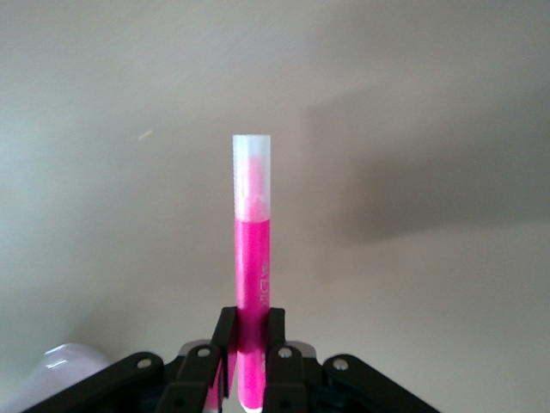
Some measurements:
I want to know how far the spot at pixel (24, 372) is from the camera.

44.8 cm

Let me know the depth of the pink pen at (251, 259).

13.9 cm

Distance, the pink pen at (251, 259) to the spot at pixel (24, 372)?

49.7 cm

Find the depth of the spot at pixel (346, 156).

21.0 cm

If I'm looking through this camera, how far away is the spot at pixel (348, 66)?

18.4 cm

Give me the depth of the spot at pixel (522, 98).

17.5 cm

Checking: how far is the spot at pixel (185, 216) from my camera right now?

26.0 cm

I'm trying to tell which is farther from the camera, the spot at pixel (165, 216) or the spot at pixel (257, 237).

The spot at pixel (165, 216)

